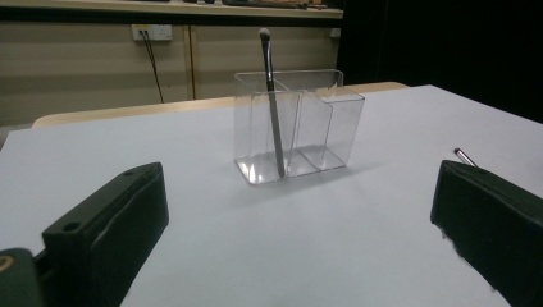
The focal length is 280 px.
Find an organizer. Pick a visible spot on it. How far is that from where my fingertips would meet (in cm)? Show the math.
Where the fingertips would meet: at (297, 169), depth ≈ 11.2 cm
Organizer: at (319, 108), depth ≈ 26.7 cm
Forward = object depth − fingertip depth = 26.7 − 11.2 = 15.5 cm
Right of the fingertips ≈ 3.6 cm
Down from the fingertips ≈ -5.0 cm
Distance = √(forward² + right² + down²) = √(15.5² + 3.6² + (-5.0)²) = 16.7 cm
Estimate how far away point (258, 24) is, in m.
1.14
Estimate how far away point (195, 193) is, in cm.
26.8
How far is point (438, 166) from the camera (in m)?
0.35
